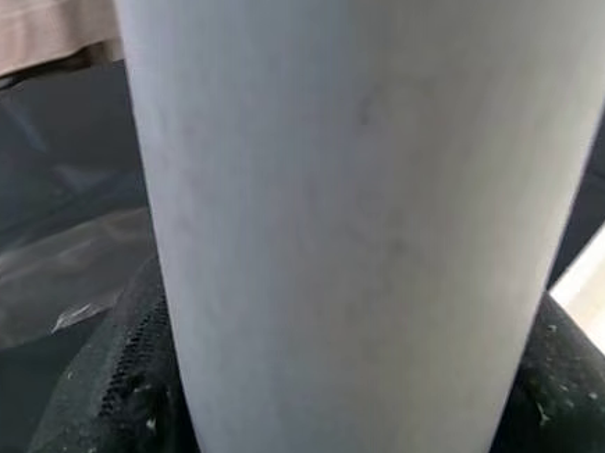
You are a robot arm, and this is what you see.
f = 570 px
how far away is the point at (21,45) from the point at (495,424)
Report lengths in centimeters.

74.3 centimeters.

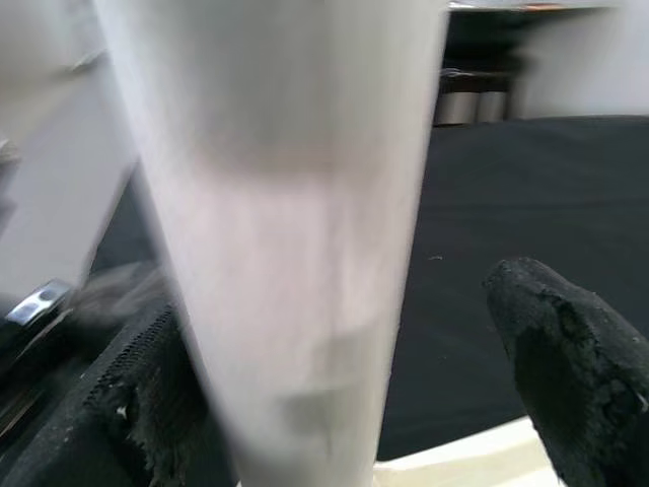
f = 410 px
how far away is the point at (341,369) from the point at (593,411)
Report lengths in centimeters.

4.0 centimeters.

